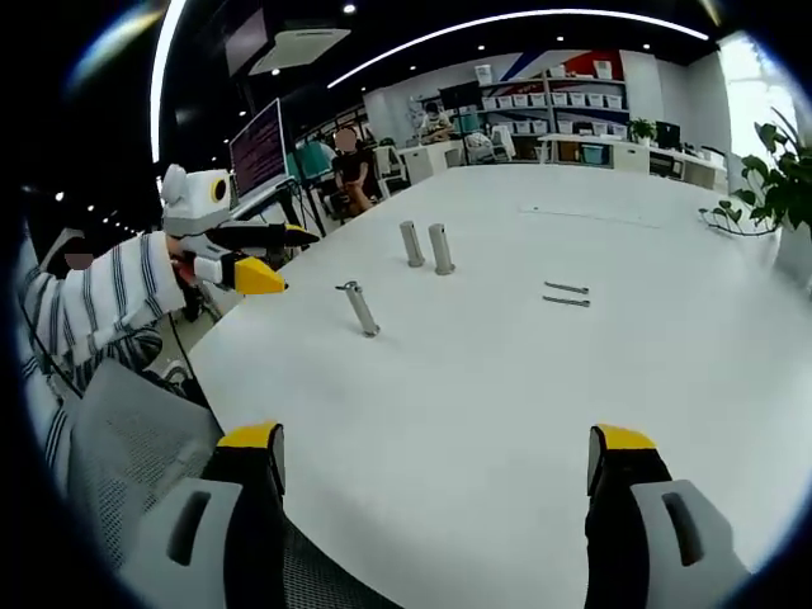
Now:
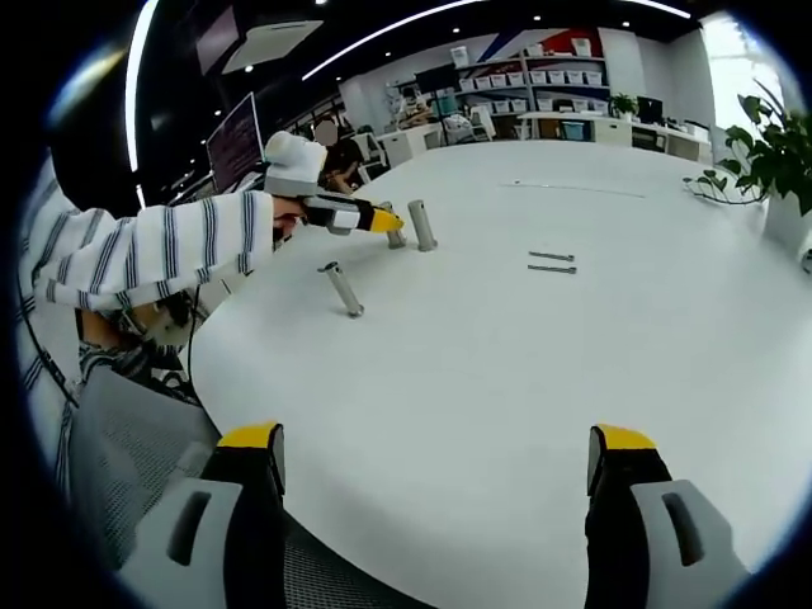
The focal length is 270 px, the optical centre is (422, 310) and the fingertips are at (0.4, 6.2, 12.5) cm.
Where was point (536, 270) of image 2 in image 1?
[551, 302]
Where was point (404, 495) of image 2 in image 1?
[404, 510]
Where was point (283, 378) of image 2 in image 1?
[292, 391]
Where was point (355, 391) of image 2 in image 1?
[365, 410]
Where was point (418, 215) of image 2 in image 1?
[437, 238]
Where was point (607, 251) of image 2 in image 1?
[619, 282]
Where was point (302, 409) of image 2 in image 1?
[308, 422]
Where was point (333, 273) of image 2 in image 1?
[351, 292]
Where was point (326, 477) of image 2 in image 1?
[327, 487]
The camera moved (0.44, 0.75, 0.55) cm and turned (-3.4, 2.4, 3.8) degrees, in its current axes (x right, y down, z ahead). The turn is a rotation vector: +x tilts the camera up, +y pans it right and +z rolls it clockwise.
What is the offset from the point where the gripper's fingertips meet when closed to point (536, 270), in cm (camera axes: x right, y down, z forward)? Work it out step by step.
Same point in image 1: (551, 302)
Lens distortion: small
Without the rotation = (551, 302) rotated by (3.4, -2.4, -3.8) degrees = (537, 278)
Parallax in y = 278 − 270 = 8 px, too small to triangulate
Estimated depth ≈ 25.6 cm
Right of the camera ≈ 11.7 cm
Down from the camera ≈ -4.0 cm
From the fingertips = (right, down, depth) − fingertips = (11.7, -4.0, 25.6) − (0.4, 6.2, 12.5) = (11.3, -10.2, 13.1) cm
Is that point where the fingertips would close? no
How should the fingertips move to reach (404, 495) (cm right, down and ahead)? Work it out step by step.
Same point in image 1: (404, 510)
Lens distortion: too large to triangulate
Estimated depth ≈ 13.5 cm
Right of the camera ≈ -1.1 cm
Down from the camera ≈ 11.2 cm
From the fingertips = (right, down, depth) − fingertips = (-1.1, 11.2, 13.5) − (0.4, 6.2, 12.5) = (-1.5, 5.0, 1.0) cm
Is that point where the fingertips would close? no
